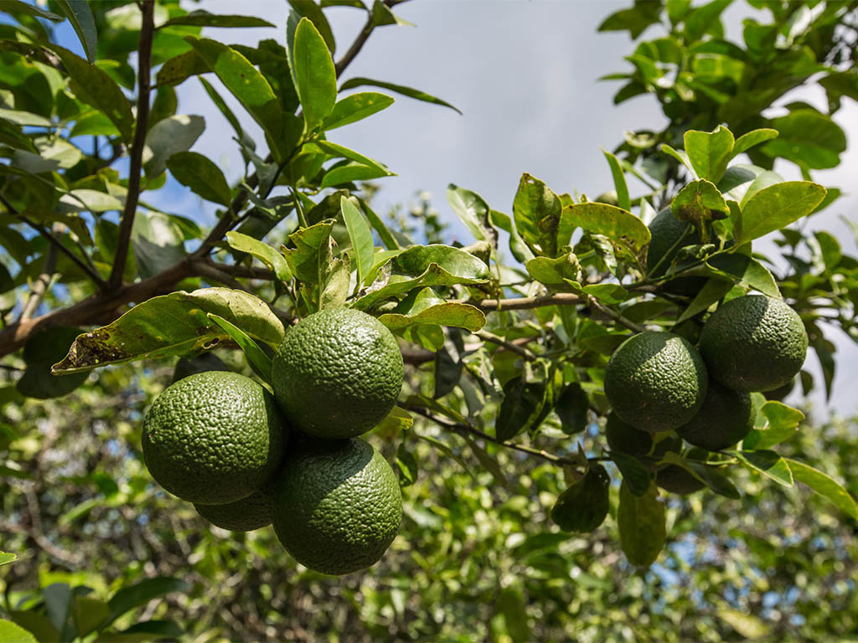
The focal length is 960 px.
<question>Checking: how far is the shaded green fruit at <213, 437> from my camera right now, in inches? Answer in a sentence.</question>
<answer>In this image, the depth of the shaded green fruit at <213, 437> is roughly 17.3 in.</answer>
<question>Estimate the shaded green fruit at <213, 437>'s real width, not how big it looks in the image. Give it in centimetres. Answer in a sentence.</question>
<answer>The width of the shaded green fruit at <213, 437> is 6.6 cm.</answer>
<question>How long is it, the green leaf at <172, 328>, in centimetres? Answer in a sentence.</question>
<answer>The longest visible dimension of the green leaf at <172, 328> is 10.8 cm.</answer>
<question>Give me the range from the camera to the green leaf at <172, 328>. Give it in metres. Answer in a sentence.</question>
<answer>The green leaf at <172, 328> lies at roughly 0.467 m from the camera.</answer>
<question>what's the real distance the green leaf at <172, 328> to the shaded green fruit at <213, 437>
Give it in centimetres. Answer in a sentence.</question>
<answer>The distance from the green leaf at <172, 328> to the shaded green fruit at <213, 437> is 6.2 cm.</answer>
